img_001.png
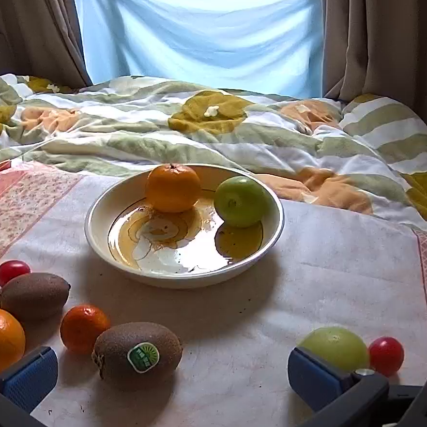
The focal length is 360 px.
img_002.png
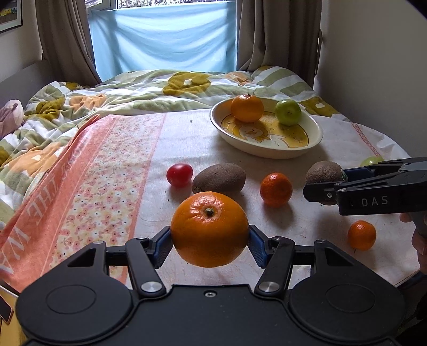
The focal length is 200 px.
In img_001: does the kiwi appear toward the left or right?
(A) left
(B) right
(A) left
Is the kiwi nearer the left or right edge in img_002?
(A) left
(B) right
(B) right
